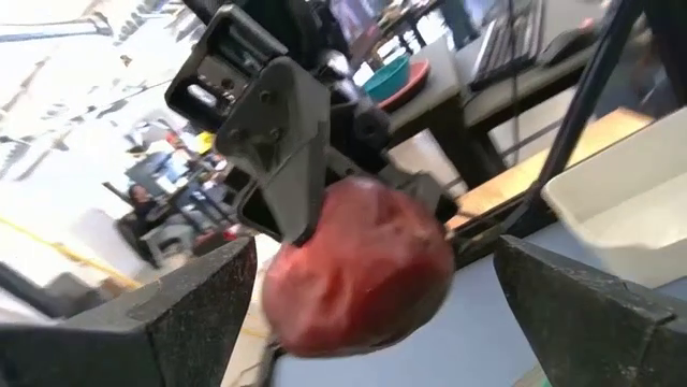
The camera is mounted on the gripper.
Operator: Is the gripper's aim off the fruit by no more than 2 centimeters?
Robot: yep
